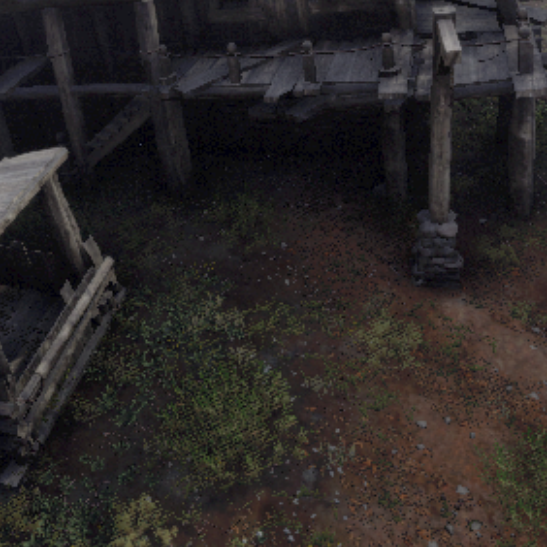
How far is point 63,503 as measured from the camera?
343 inches

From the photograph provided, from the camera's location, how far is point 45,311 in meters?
11.5

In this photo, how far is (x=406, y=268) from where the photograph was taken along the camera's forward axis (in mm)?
11951

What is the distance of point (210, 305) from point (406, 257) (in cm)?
382

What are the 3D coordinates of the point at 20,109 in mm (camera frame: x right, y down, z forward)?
(-7292, -4687, 16540)

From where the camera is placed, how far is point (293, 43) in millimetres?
13229

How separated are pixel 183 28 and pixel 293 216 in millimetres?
5284

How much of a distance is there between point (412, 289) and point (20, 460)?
691cm

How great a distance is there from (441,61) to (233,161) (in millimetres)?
7447

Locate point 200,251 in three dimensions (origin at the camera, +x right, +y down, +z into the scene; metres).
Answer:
(-1.53, -0.50, 12.71)

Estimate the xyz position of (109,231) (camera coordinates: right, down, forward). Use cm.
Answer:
(-364, -94, 1338)

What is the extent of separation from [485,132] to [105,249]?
9.21 metres

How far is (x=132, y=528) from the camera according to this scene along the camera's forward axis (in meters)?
8.31

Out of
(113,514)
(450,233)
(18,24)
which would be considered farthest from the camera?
(18,24)

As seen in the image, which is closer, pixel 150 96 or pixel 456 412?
pixel 456 412

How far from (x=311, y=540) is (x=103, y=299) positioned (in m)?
5.20

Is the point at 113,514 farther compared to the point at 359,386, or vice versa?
the point at 359,386

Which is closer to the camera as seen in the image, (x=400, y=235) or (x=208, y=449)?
(x=208, y=449)

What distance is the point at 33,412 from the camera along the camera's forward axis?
358 inches

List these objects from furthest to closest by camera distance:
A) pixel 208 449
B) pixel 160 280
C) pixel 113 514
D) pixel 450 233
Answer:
pixel 160 280 → pixel 450 233 → pixel 208 449 → pixel 113 514

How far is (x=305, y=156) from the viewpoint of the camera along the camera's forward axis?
1533 centimetres

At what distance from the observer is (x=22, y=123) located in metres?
16.8

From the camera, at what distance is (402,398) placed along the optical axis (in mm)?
9923
